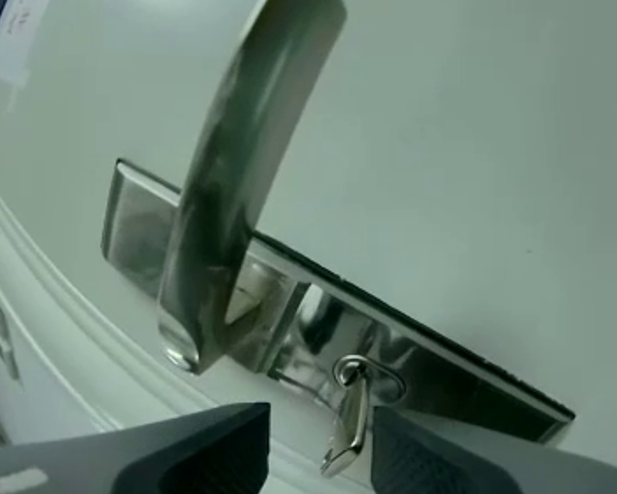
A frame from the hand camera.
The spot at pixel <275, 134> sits 6.8 cm from the camera.
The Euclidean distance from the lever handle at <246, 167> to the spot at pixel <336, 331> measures 9.4 cm.
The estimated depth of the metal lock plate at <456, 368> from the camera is 11.6 cm.
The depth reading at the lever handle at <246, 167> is 6.6 cm.
